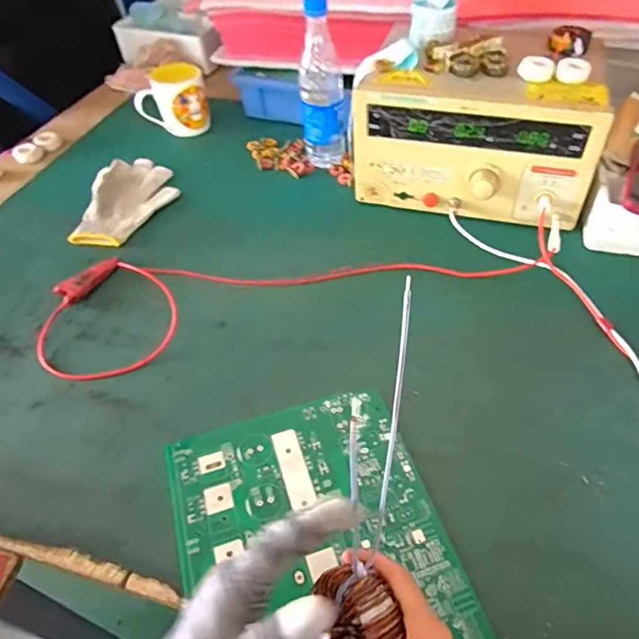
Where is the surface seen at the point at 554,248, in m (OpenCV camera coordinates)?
(0.304, -0.090, 0.639)

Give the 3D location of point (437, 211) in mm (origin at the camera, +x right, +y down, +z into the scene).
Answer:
(173, -155, 739)

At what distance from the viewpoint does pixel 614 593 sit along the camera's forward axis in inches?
15.02

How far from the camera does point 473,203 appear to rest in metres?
0.714

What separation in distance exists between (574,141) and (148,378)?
57.5cm

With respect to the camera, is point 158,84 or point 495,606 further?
point 158,84

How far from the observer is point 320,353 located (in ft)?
1.938

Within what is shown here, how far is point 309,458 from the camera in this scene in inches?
19.36

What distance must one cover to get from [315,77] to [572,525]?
2.227 ft

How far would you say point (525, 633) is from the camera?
37.3 cm

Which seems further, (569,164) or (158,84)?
(158,84)

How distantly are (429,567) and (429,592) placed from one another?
20 mm

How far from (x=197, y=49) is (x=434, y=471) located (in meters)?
0.999

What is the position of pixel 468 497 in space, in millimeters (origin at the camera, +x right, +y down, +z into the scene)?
(148, 177, 477)

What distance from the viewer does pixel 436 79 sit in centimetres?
67.7

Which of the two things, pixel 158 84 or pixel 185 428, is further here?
pixel 158 84

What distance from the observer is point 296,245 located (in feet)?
2.594

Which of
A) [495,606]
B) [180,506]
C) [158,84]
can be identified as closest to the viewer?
[495,606]

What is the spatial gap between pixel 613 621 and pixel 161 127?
0.987 m

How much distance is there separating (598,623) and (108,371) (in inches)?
21.53

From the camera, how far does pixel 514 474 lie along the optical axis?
48.1 centimetres

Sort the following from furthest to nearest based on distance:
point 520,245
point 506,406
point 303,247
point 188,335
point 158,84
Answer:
point 158,84 > point 303,247 > point 520,245 > point 188,335 > point 506,406

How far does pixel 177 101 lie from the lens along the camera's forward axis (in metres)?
0.908
